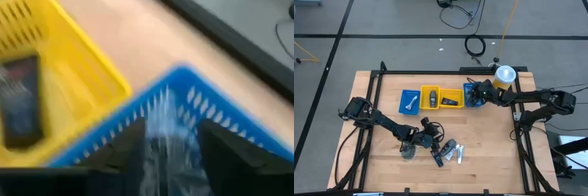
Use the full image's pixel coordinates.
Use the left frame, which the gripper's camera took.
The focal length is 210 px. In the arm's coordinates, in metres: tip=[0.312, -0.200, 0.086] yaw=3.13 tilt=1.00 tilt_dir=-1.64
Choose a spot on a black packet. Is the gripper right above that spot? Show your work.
Black packet: pixel (17, 102)
Spot straight below the gripper: (153, 174)
Gap right in the picture ≈ -0.135 m
Gap up in the picture ≈ 0.061 m
Picture right, in the arm's axes = (cos(yaw), sin(yaw)) = (cos(3.13), sin(3.13)) = (-1.000, 0.012)
Picture up, in the arm's axes = (-sin(yaw), cos(yaw)) = (-0.012, -1.000)
Move = gap right * picture right + gap up * picture up = -0.135 * (-1.000, 0.012) + 0.061 * (-0.012, -1.000) = (0.134, -0.063) m
Target = tip + move = (0.312, -0.200) + (0.134, -0.063) = (0.446, -0.263) m
Distance to move = sqrt(0.134^2 + (-0.063)^2) = 0.148 m
Lined up (within 0.02 m)? 0.148 >= 0.02, so no
